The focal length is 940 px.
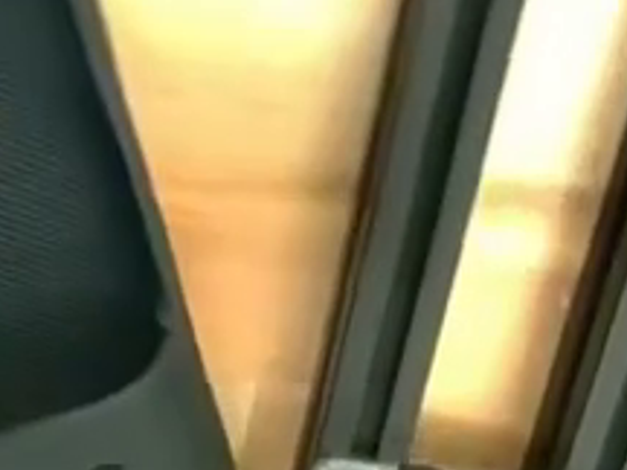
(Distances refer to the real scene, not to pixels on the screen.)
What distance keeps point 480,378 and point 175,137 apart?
0.091 m

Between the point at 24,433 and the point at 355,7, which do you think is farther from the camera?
the point at 355,7

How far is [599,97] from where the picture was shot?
21.8cm

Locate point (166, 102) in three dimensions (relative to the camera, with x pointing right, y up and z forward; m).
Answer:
(-0.033, 0.029, 0.210)

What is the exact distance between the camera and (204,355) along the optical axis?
223 mm

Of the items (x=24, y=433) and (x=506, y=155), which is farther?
(x=506, y=155)

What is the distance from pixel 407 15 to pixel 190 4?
1.82 inches

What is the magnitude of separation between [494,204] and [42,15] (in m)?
0.107

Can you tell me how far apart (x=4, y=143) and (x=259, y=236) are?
0.063 meters

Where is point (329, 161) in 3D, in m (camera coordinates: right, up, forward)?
(0.003, 0.016, 0.217)

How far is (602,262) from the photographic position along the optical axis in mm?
225

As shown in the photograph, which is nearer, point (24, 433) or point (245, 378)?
point (24, 433)

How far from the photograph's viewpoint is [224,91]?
21.1 centimetres

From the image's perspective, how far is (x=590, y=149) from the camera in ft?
0.724

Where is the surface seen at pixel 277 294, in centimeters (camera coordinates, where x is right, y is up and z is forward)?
(-0.9, -1.4, 22.1)

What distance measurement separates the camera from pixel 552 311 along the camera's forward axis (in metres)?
0.228

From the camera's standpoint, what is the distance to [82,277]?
0.187 meters

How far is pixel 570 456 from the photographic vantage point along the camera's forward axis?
0.716 feet

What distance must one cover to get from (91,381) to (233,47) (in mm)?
78

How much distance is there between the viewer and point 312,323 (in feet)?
0.732
